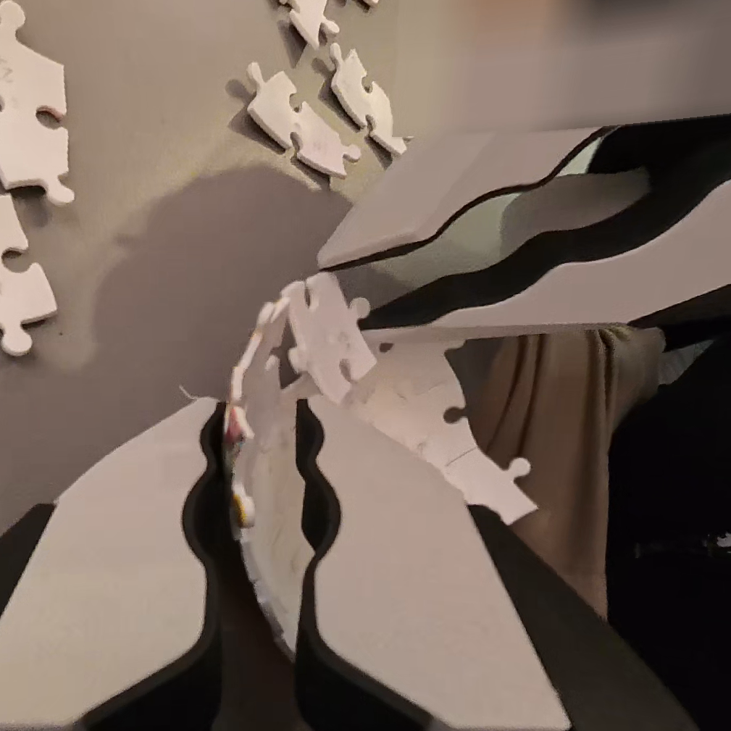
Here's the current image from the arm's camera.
Guess how far the point at column 648, row 408 is from the lens.
35.6 cm

How far does the grey table at pixel column 138, row 18 lie from the point of view of this shot?
16.3 cm

how far between the grey table at pixel column 138, row 18 and the point at column 159, row 61
1.2 cm

distance from camera to the point at column 324, row 489?
9.6 cm

Give an estimate of the distance between the point at column 721, row 211 and the point at column 324, row 489.
10.4 cm

Depth estimate for the point at column 721, row 211, please.
14.2 cm

How far into the scene is the point at column 527, row 667, counting from the camera?
6.8 cm

